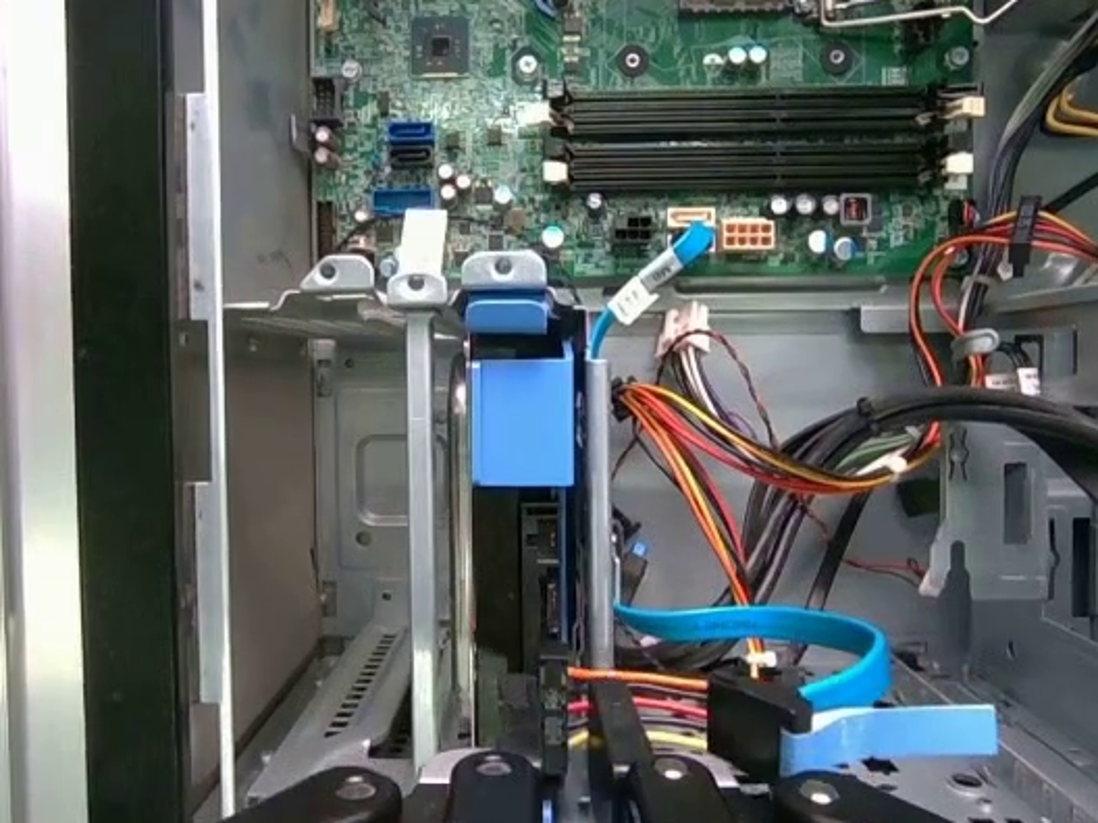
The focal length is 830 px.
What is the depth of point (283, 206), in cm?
28.1
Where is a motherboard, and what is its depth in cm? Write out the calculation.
Location: (587, 71)
Edge pixels: (315, 84), (970, 84)
Apparent size = 970 − 315 = 655 px
True size ≈ 23.6 cm
Distance from the camera = focal length × true size / apparent size = 830 × 23.6 / 655 = 29.9 cm
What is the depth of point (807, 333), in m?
0.314
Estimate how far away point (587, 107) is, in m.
0.298
